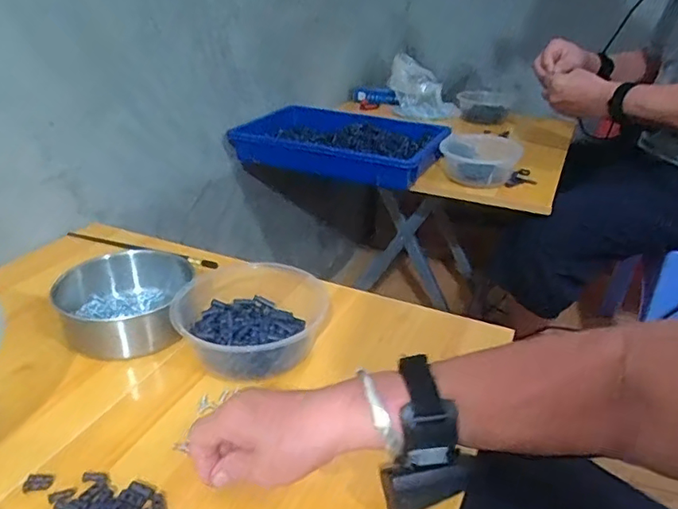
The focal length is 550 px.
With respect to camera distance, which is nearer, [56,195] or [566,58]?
[56,195]

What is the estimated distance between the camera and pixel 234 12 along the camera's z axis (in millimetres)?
863

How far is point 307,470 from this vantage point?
34.6 centimetres

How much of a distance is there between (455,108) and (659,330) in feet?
2.727

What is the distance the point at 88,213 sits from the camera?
74.5cm

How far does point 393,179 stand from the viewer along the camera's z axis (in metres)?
0.847

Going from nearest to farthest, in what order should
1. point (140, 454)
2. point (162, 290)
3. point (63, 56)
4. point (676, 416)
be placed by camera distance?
point (676, 416), point (140, 454), point (162, 290), point (63, 56)

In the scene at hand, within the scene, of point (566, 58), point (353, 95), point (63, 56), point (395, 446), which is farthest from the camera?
point (353, 95)

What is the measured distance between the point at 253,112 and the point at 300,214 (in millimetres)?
280

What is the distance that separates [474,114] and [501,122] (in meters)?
0.060

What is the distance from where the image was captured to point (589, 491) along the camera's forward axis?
0.444 m

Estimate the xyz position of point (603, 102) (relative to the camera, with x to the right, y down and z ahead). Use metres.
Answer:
(0.396, -0.226, 0.800)

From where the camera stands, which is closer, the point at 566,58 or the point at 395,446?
the point at 395,446

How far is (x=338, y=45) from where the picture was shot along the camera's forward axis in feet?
3.771

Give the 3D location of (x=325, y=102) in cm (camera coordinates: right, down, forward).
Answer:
(-3.0, -34.9, 126.0)

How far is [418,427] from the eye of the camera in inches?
13.45

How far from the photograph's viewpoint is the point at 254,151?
91.9cm

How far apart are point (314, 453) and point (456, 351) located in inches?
9.13

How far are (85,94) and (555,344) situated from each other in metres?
0.626

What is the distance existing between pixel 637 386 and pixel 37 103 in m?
0.669

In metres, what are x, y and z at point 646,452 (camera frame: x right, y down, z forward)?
(0.186, 0.120, 0.323)

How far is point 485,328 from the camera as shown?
0.558 metres
